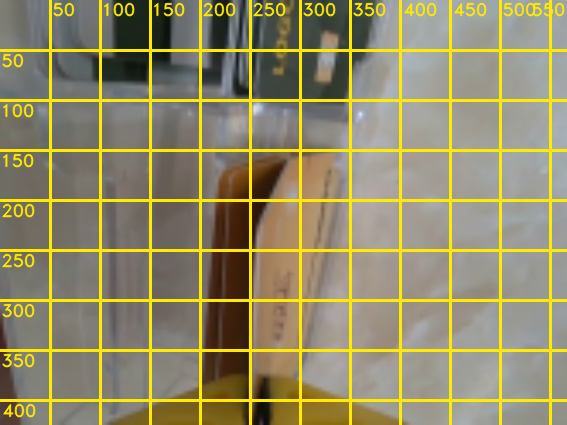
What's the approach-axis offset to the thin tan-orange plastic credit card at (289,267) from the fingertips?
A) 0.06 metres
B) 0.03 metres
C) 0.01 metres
B
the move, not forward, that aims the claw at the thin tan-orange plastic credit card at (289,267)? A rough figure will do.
right: 0.01 metres, then up: 0.02 metres
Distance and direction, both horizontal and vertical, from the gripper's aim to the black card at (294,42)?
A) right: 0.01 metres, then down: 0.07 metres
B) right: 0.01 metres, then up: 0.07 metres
B
